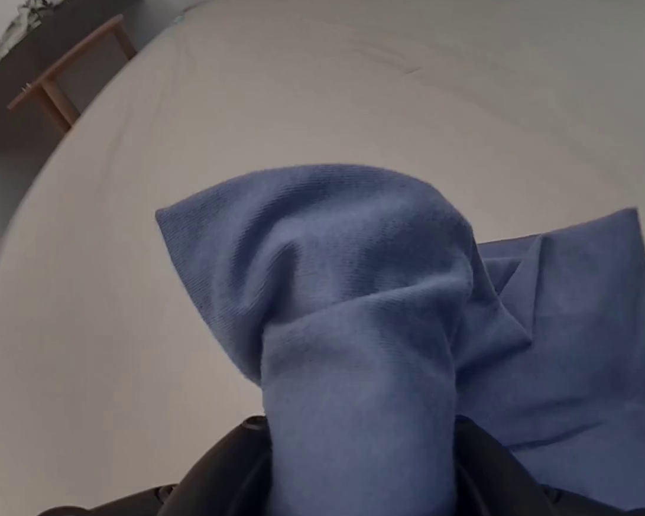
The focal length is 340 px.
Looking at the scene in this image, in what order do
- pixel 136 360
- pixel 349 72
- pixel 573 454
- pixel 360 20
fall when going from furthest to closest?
pixel 360 20, pixel 349 72, pixel 136 360, pixel 573 454

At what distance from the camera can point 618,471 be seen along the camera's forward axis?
0.302 feet

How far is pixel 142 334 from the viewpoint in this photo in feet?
0.685

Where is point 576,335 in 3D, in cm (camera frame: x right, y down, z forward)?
(11.9, 3.7, 12.5)

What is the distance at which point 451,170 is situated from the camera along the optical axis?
0.215 metres

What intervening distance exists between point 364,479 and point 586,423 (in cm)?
12.6

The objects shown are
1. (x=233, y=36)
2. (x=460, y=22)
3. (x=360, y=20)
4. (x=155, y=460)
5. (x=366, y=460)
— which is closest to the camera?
(x=366, y=460)

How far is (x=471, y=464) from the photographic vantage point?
6.8 cm

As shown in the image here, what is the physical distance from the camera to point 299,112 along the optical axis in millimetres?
297

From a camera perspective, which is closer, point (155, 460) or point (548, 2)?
point (155, 460)

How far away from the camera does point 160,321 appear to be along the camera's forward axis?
211 millimetres

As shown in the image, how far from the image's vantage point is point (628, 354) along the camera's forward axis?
116mm

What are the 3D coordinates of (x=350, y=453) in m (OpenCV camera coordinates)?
(0.005, 0.043, 0.065)

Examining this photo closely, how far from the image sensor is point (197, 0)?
99.9 cm

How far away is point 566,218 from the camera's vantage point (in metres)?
0.172

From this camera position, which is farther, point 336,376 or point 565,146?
point 565,146

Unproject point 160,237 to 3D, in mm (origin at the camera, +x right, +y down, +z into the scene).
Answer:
(-132, -16, 254)

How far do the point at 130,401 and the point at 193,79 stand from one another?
430 millimetres

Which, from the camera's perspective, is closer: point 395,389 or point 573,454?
point 395,389

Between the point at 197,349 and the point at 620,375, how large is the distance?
235 millimetres

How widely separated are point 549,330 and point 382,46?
35.6cm

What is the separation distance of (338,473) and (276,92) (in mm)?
352

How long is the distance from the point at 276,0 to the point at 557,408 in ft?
2.675
